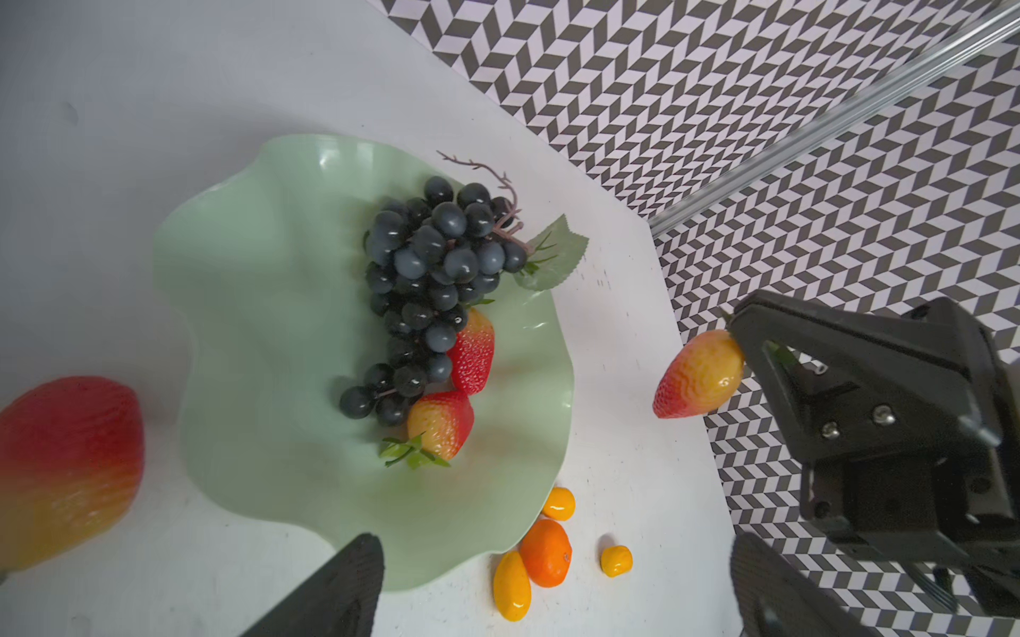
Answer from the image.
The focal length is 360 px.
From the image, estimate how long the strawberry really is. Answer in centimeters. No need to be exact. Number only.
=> 5
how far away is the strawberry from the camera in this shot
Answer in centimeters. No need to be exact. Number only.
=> 17
